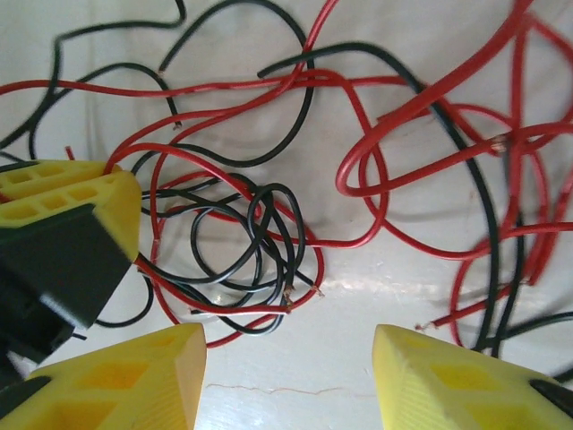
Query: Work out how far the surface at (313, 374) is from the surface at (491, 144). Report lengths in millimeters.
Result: 146 mm
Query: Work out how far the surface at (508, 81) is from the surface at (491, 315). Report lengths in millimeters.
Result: 91 mm
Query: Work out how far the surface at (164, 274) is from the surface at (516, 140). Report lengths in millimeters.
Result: 185 mm
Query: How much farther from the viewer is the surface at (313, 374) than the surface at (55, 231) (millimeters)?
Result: 72 mm
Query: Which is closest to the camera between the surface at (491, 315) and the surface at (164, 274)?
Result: The surface at (491, 315)
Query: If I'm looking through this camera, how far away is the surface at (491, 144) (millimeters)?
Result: 131 mm
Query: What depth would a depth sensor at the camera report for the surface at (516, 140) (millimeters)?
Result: 128 mm
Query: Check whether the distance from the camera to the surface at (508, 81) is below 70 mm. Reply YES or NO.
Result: NO
